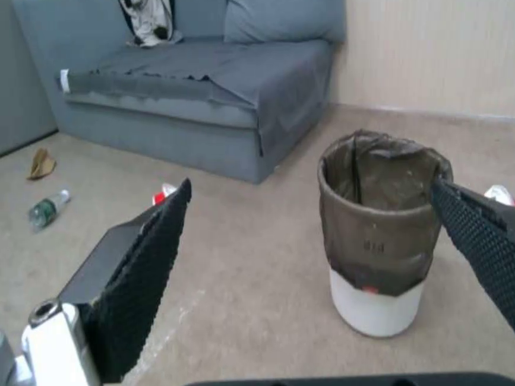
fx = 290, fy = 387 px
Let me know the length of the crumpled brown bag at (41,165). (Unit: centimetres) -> 13.2 centimetres or so.
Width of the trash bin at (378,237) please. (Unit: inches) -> Around 8.4 inches, I'd say.
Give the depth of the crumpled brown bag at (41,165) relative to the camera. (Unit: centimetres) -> The crumpled brown bag at (41,165) sits about 130.1 centimetres away.
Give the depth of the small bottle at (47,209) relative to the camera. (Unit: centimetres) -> Maybe 98.4 centimetres.
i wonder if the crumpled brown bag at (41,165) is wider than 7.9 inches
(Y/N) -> N
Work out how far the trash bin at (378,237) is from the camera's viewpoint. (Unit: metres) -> Looks like 0.518 metres.
